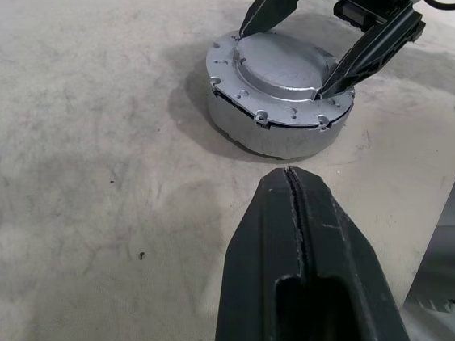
Prompt: How wide should I open the fingers to get around the round grey motor housing (centimetres)?
Response: 8.3 cm

